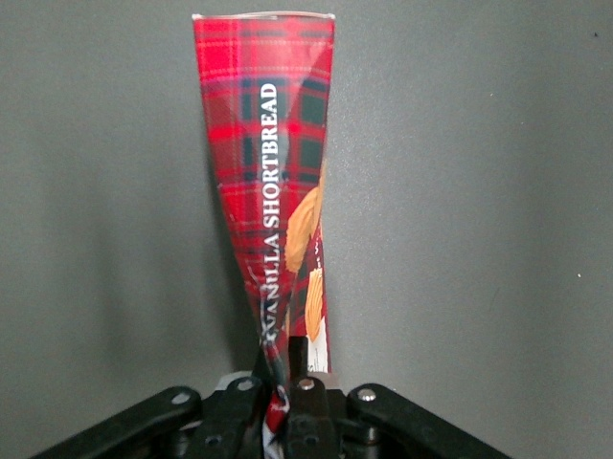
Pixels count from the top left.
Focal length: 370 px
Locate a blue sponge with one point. No blue sponge in view.
Depth to the spot at pixel x=112, y=405, please. (Unit: millimeters) 216 mm.
Is the spot at pixel x=301, y=45 less than 150 mm away from where the picture was taken? (yes/no) Yes.
Camera-to-red cookie box range? (Unit: millimeters) 105 mm.
